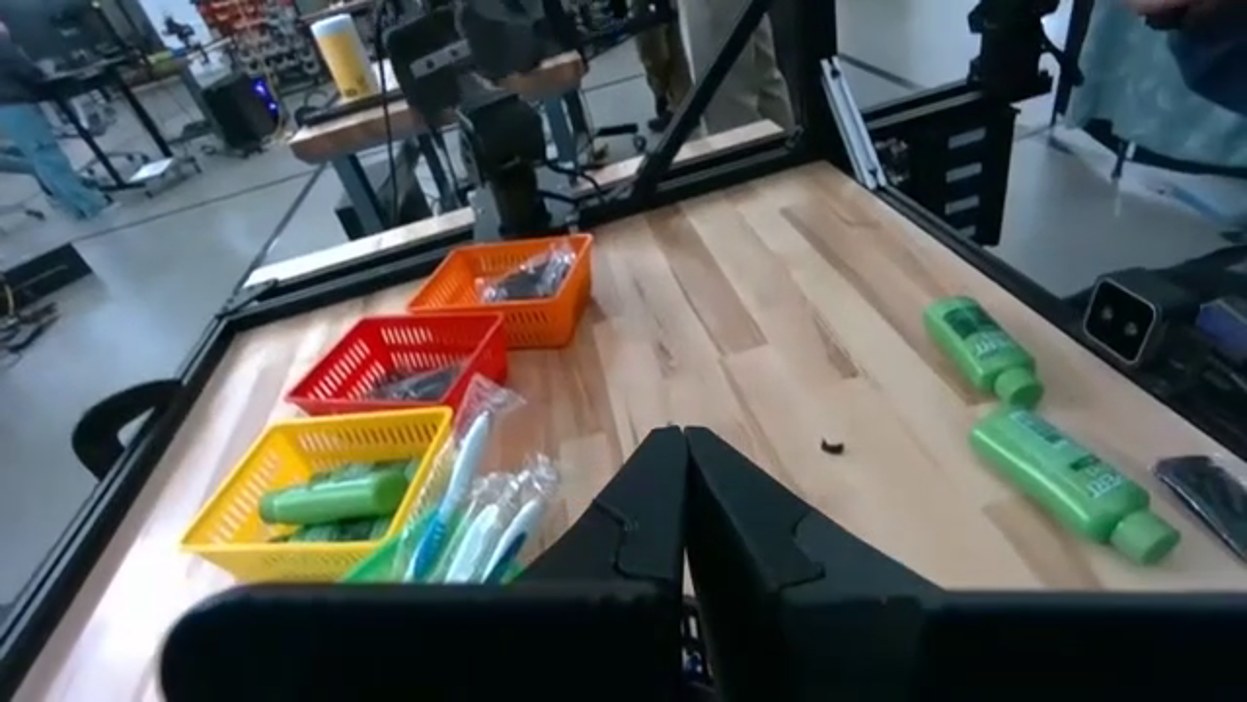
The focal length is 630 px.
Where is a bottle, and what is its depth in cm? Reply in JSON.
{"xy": [1088, 496], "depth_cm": 31.2}
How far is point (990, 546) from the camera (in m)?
0.330
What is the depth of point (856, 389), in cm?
44.5
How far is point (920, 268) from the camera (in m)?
0.543
